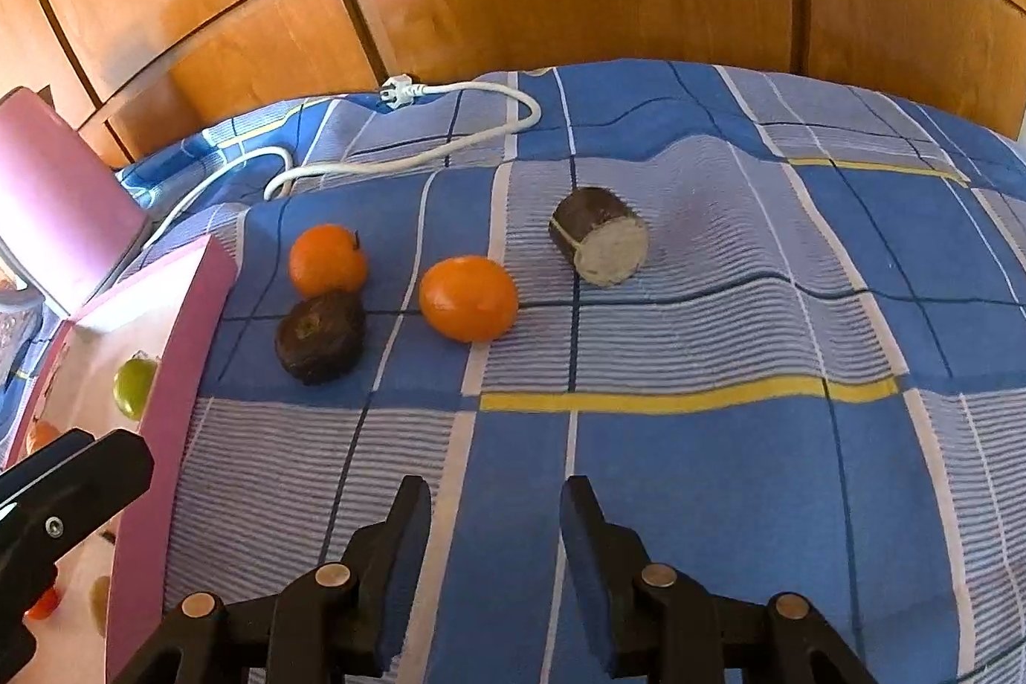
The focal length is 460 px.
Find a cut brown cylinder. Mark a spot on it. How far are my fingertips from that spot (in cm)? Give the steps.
Where the fingertips would meet: at (497, 492), depth ≈ 12.9 cm
Cut brown cylinder: at (597, 230), depth ≈ 16.1 cm
Ahead = object depth - fingertip depth = 16.1 - 12.9 = 3.2 cm
Right of the fingertips ≈ 3.7 cm
Down from the fingertips ≈ -8.6 cm
Straight-line distance = √(ahead² + right² + down²) = √(3.2² + 3.7² + (-8.6)²) = 9.9 cm
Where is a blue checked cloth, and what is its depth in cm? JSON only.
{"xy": [836, 392], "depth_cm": 12.6}
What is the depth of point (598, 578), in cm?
7.8
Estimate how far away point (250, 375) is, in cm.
19.7
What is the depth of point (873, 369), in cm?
12.7
